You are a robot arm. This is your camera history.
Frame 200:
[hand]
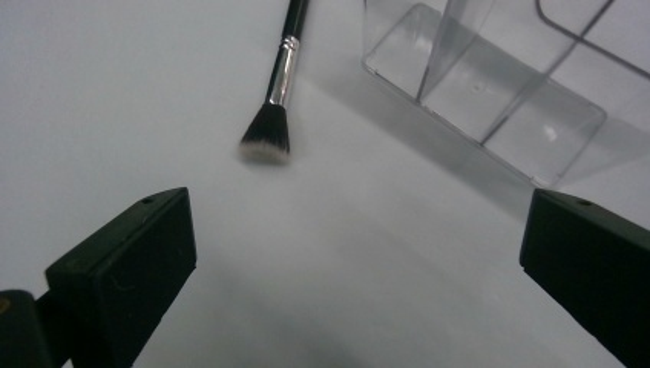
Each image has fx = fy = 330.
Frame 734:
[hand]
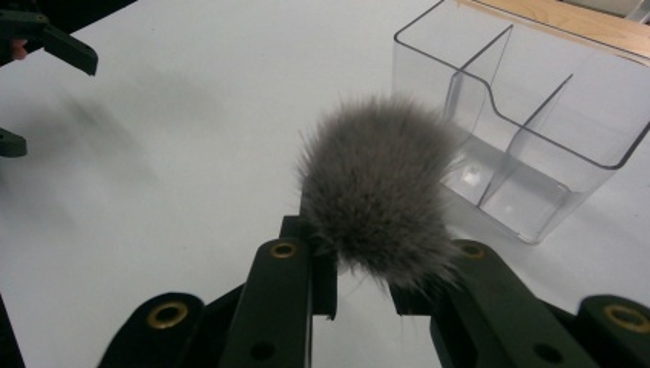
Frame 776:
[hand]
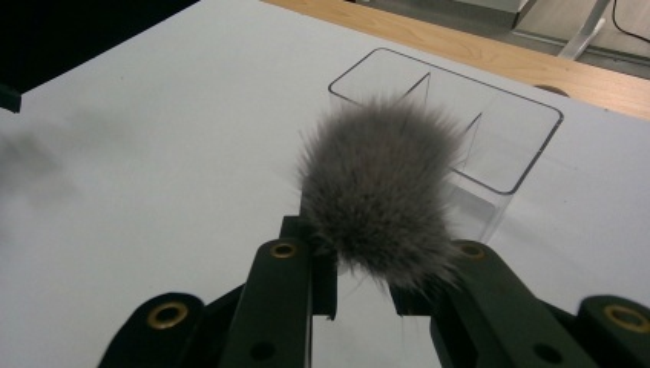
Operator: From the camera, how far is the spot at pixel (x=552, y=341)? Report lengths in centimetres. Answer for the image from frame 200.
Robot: 15.2 centimetres.
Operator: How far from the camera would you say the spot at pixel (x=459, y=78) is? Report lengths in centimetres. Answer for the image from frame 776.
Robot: 21.5 centimetres.
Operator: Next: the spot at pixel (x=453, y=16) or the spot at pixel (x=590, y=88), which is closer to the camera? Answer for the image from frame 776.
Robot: The spot at pixel (x=590, y=88).
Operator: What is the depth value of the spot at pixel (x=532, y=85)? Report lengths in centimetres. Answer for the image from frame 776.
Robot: 38.3 centimetres.
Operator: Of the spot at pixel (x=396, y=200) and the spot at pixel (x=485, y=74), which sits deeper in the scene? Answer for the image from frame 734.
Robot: The spot at pixel (x=485, y=74).
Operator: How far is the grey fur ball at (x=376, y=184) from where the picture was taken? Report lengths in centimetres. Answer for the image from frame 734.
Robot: 7.3 centimetres.
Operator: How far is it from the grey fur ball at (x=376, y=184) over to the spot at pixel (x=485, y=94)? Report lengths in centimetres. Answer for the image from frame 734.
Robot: 12.5 centimetres.
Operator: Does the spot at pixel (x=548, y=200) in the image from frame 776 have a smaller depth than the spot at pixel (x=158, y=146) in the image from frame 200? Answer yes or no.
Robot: No.
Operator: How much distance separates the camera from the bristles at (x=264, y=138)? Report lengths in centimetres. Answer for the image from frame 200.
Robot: 17.3 centimetres.
